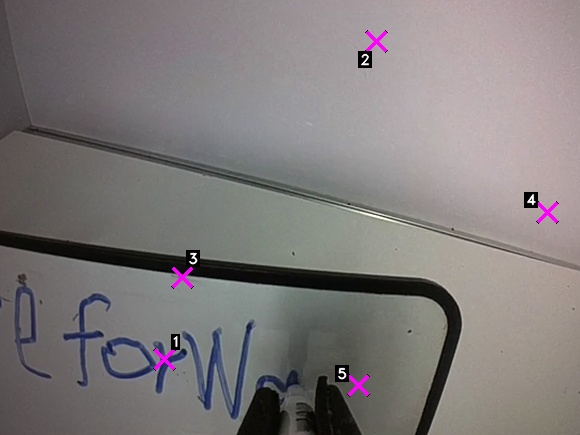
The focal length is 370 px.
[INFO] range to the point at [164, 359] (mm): 134
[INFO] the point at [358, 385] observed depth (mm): 134
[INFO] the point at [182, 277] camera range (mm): 127
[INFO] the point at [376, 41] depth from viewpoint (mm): 375
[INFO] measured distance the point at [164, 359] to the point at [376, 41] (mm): 379
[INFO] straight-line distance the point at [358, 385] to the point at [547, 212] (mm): 442
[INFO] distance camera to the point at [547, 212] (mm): 423
